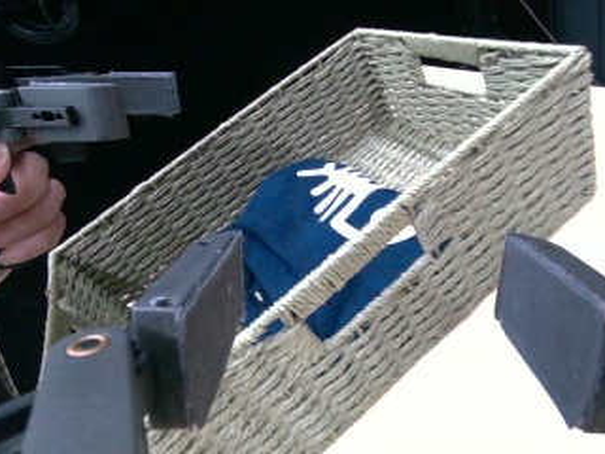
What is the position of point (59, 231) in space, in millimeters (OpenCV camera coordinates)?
(-154, 3, 271)

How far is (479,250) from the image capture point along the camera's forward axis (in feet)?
0.848

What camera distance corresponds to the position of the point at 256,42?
1016 millimetres

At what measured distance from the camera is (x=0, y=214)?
24.4 centimetres

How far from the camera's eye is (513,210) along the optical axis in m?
0.259

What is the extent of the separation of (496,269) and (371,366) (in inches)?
4.30

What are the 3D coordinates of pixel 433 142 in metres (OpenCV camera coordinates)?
(0.142, -0.091, 0.434)

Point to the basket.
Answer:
[496, 178]

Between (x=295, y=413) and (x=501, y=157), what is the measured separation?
19.4 centimetres

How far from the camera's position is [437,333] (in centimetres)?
27.3

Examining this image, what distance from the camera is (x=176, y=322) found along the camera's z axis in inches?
2.60

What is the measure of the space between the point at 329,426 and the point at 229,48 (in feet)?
3.074

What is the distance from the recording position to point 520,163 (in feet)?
0.806

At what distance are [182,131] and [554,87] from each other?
0.892 metres

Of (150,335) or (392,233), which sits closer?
(150,335)

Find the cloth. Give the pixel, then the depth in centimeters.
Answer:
(326, 227), 33.2 centimeters

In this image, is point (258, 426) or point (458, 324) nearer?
point (258, 426)

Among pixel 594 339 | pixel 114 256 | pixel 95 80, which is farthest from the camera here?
pixel 114 256

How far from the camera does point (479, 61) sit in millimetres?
312
